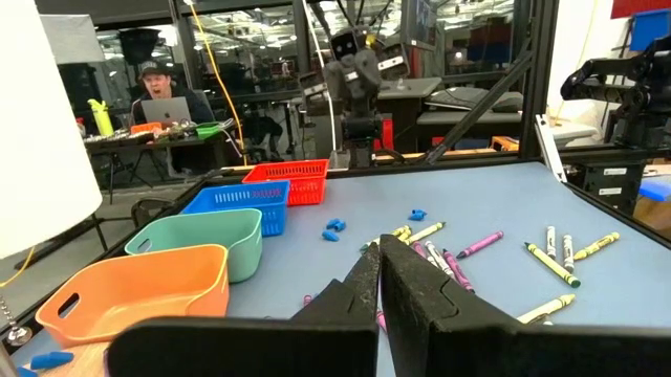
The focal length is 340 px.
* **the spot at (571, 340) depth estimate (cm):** 3
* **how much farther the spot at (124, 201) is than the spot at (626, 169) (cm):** 259
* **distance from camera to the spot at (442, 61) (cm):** 360
